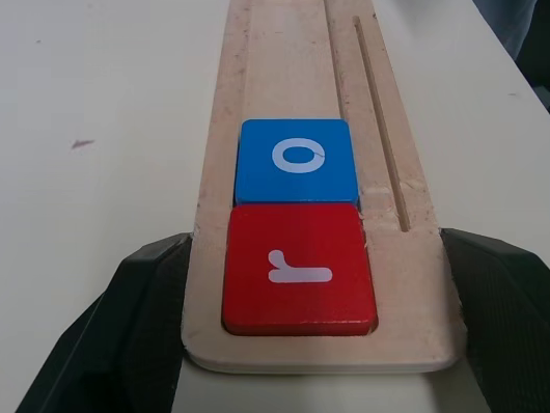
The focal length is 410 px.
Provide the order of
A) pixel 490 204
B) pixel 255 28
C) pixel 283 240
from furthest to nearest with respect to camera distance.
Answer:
pixel 255 28 → pixel 490 204 → pixel 283 240

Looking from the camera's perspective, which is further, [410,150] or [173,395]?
[410,150]

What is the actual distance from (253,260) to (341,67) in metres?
0.085

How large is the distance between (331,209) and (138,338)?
0.051m

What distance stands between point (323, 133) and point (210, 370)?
0.222ft

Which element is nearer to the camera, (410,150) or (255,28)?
(410,150)

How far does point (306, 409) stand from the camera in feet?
0.259

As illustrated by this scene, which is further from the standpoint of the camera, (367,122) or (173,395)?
(367,122)

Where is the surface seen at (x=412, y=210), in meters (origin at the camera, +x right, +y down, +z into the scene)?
(0.035, 0.001, 0.103)

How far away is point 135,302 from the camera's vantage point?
0.235 feet

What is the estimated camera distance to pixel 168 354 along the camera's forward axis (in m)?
0.079

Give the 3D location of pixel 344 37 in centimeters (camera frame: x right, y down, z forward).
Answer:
(2.6, -6.4, 15.3)

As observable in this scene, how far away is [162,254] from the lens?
8.8 cm

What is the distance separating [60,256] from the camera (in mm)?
100

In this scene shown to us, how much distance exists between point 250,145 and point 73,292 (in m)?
0.056

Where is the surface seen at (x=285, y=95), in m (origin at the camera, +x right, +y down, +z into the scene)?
(0.004, -0.036, 0.133)

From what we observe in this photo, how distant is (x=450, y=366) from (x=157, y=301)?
0.061 metres

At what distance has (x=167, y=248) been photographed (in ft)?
0.300

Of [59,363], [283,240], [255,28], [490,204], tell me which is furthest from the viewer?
[255,28]

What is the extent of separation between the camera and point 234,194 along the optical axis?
0.103 metres

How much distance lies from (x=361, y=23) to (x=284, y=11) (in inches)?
1.28

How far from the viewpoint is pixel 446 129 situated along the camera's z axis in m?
0.132

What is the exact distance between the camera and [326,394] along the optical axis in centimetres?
8.1
